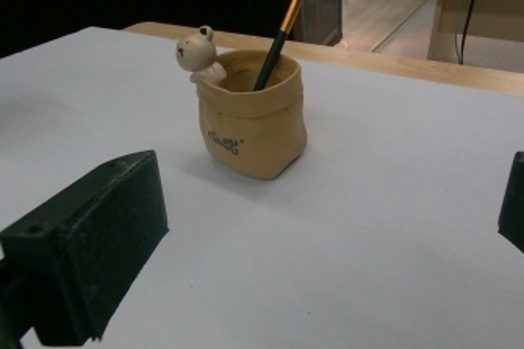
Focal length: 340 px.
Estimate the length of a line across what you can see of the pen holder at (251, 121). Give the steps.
Physical size ≈ 10.2 cm
Edges: (247, 50), (256, 178)
Size in the image = sqrt((256 - 247)^2 + (178 - 50)^2) = 128 px
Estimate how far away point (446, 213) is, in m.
0.230
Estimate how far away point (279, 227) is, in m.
0.230
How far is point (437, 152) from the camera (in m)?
0.281
